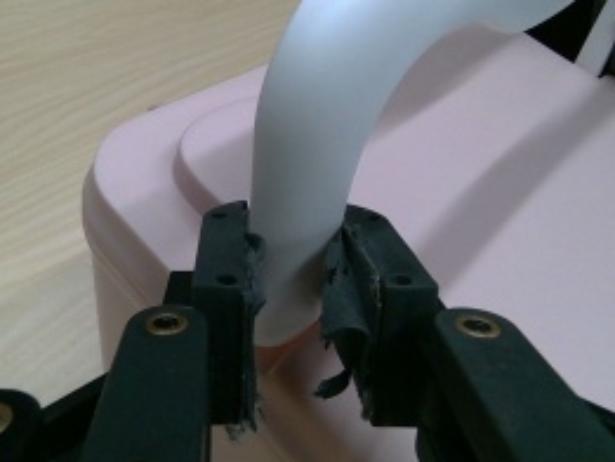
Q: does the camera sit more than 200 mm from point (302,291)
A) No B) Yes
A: A
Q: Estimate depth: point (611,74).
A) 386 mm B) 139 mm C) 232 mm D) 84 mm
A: C
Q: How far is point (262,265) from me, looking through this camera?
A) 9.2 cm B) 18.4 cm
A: A
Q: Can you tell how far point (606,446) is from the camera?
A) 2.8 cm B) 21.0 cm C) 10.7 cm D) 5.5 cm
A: D
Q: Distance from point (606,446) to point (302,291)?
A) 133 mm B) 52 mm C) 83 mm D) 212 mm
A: B
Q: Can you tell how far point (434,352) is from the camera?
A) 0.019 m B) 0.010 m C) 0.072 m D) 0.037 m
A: C
